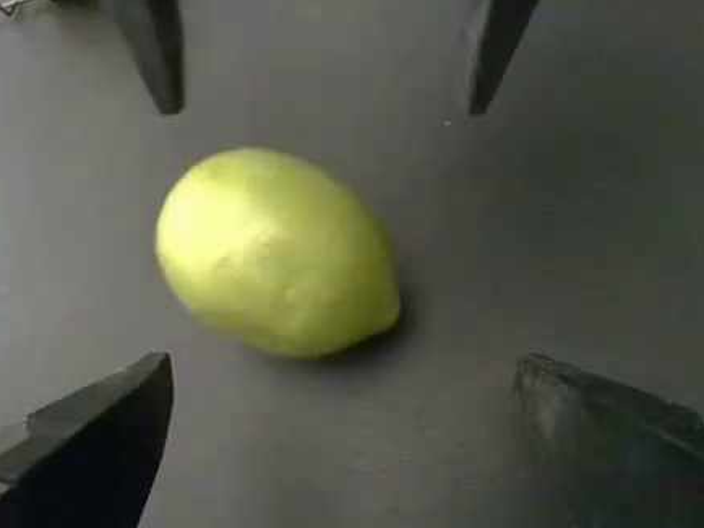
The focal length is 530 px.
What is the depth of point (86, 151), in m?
0.203
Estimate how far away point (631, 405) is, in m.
0.075
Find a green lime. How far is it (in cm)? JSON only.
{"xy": [274, 254], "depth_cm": 11.7}
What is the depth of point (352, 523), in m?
0.126
